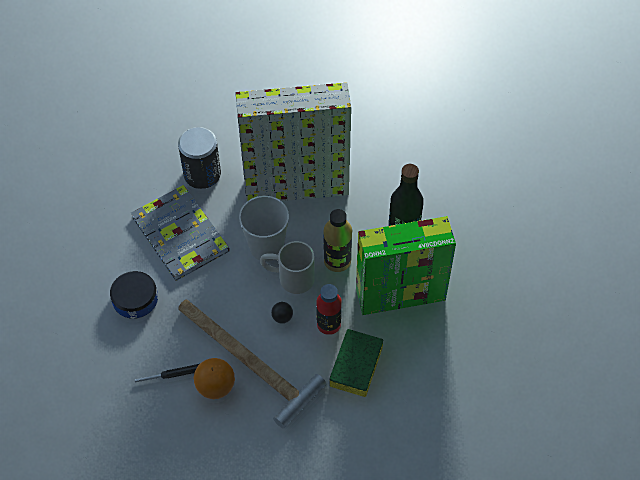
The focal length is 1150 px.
Q: Estimate, in the real 3D scene, the distance from the bottle seen at <329, 310> to the can seen at <199, 157>.
(a) 74 centimetres
(b) 138 centimetres
(c) 255 centimetres
(d) 40 centimetres
A: d
Q: need distance the cup seen at <264, 222> to the spot at <259, 96>
(a) 44 centimetres
(b) 75 centimetres
(c) 26 centimetres
A: c
Q: What's the straight distance from the ball seen at <282, 312> over to the spot at <298, 265>?
(a) 9 centimetres
(b) 13 centimetres
A: b
Q: Find the depth of the can seen at <199, 157>.
(a) 111 centimetres
(b) 217 centimetres
A: b
